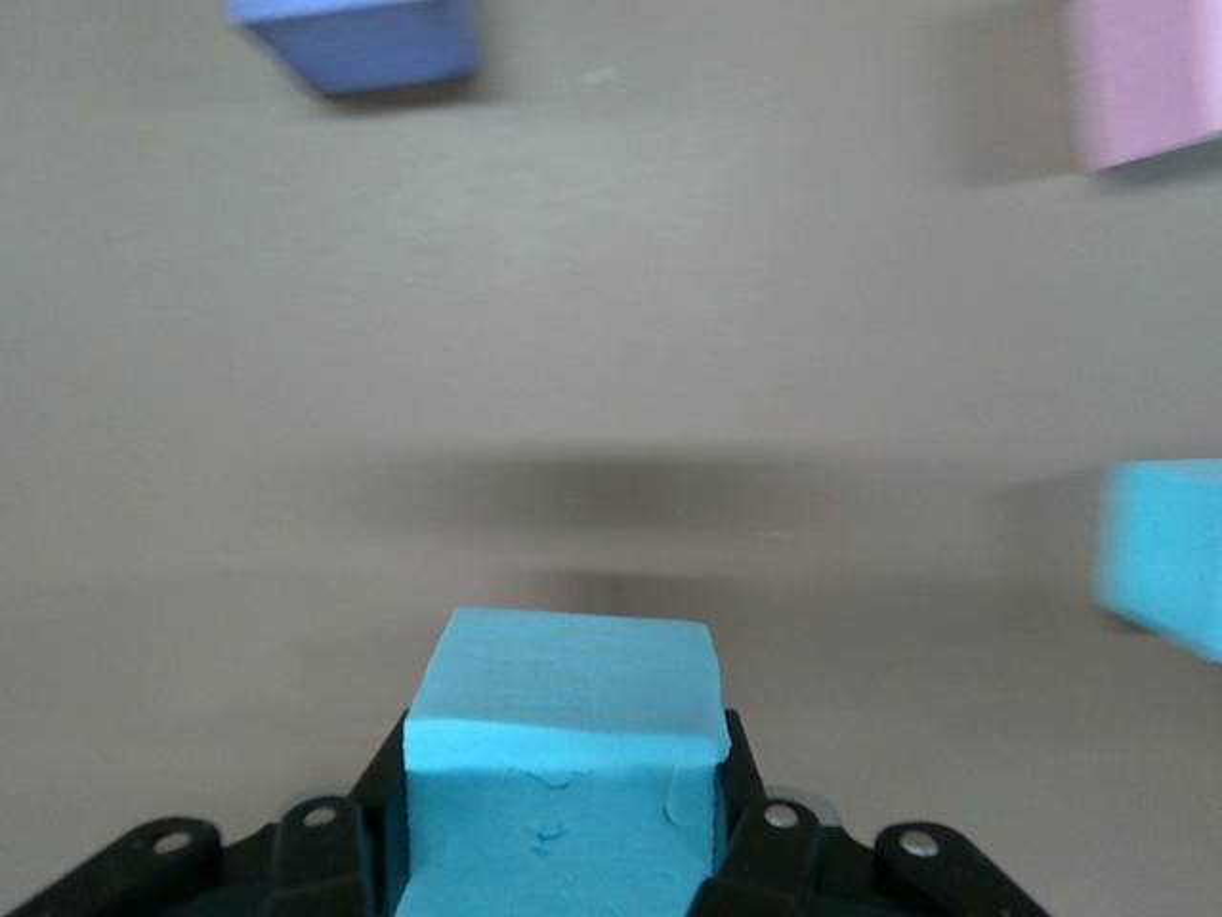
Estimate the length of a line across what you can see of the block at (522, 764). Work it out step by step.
True size ≈ 5.6 cm
Edges: (406, 761), (715, 770)
Size in pixels = √((715 - 406)² + (770 - 761)²) = 309 px
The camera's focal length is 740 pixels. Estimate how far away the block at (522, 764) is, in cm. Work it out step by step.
Distance = focal length × true size / size in pixels = 740 × 5.6 / 309 = 13.4 cm
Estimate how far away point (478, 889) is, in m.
0.14
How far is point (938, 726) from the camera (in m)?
0.31
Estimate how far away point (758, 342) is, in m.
0.27
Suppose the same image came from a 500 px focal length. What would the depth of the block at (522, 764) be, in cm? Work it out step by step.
Distance = focal length × true size / size in pixels = 500 × 5.6 / 309 = 9.1 cm
